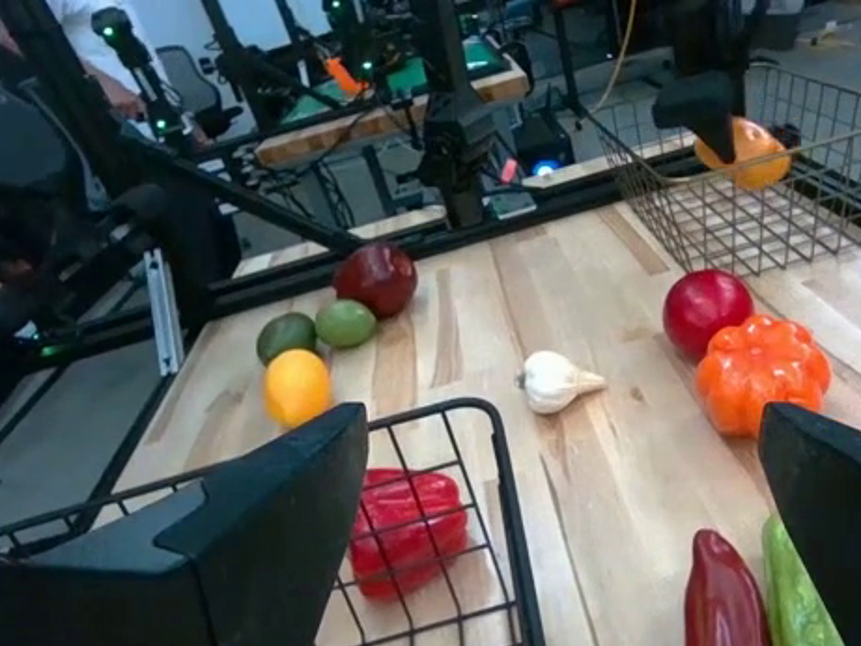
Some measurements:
<question>Does a tool sliding straight from the red chili located at <734, 628> to the garlic move toward the image's left edge?</question>
<answer>yes</answer>
<question>In a photo editor, should I drag the red chili located at <734, 628> right or left to bring it horizontally closer to the garlic?</question>
<answer>left</answer>
<question>A list sorted from nearest to farthest from the camera puts the garlic before the red chili located at <734, 628>. Is that order wrong or correct?</question>
<answer>wrong</answer>
